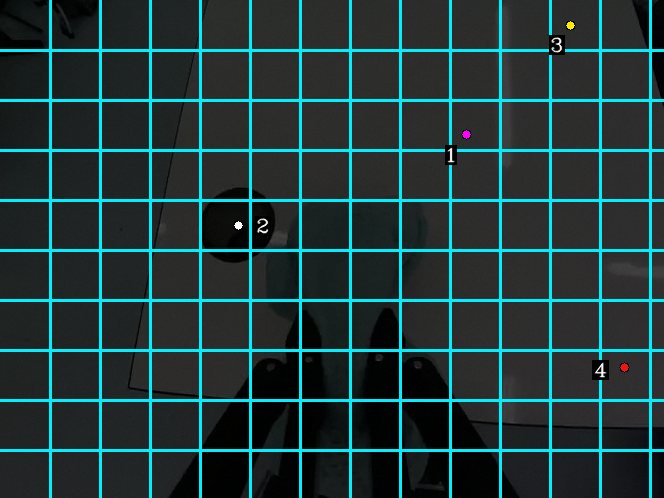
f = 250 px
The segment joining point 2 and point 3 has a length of 0.495 m.
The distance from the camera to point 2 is 0.285 m.
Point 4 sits 0.233 m from the camera.
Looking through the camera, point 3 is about 0.303 m away.
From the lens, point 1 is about 0.287 m away.
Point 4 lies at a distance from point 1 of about 0.290 m.
